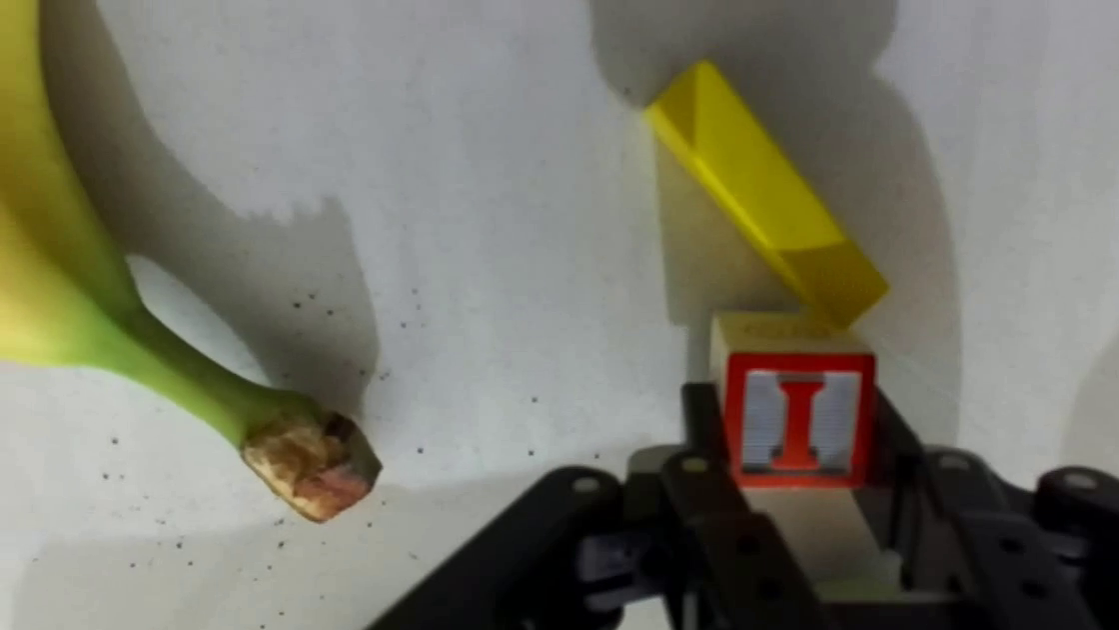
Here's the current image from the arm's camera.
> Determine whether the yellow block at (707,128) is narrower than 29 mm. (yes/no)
yes
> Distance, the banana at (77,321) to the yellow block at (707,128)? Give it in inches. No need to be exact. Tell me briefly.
As the crow flies, the banana at (77,321) to the yellow block at (707,128) is 5 in.
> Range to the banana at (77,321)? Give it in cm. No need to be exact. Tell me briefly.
From where the picture was taken, the banana at (77,321) is about 14 cm away.
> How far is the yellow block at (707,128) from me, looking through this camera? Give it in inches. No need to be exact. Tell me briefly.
The distance from the camera to the yellow block at (707,128) is 6 in.
